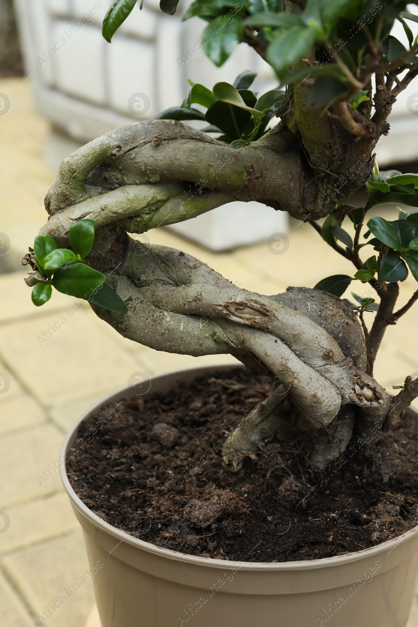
[request] How far into the scene is the braided tree trunk, counting from the camera in inches? Digits only.
[reply] 23.6
[request] Is the leaf cluster located at (x=71, y=270) more than 4in in width? Write 1 for yes and 0 for no.
[reply] 0
